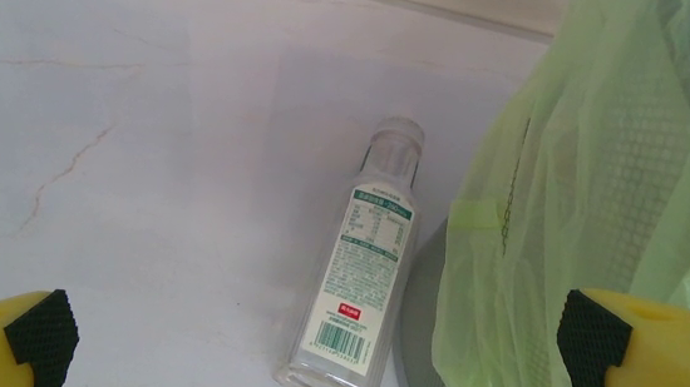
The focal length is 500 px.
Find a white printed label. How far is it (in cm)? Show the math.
Pixel: (343, 332)
Endpoints: (328, 266), (392, 286)
Size in pixels = sqrt((392 - 328)^2 + (286 - 266)^2) = 67 px
Real size ≈ 3.9 cm
Depth = focal length * real size / size in pixels = 500 * 3.9 / 67 = 29.1 cm
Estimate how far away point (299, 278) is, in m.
0.34
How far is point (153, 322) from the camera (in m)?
0.31
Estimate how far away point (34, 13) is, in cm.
42.9
